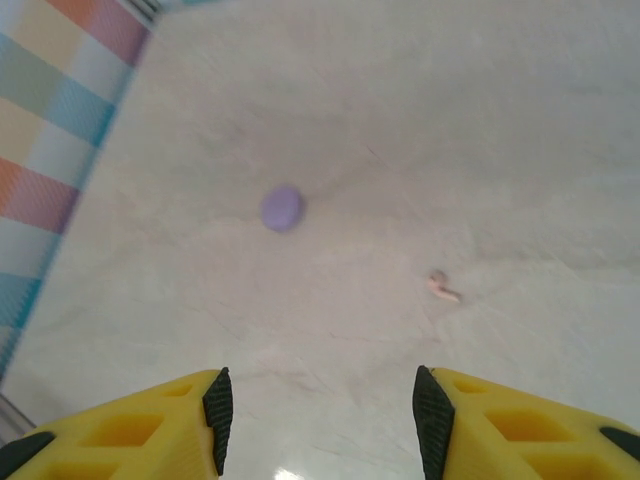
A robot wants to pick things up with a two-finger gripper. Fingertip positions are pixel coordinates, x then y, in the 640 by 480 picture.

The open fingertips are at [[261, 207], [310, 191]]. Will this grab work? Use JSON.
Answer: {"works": true}

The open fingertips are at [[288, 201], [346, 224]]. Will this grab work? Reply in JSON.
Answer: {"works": false, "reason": "finger_hits_object"}

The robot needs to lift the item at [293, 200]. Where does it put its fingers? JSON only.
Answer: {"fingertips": [[268, 238], [303, 185]]}

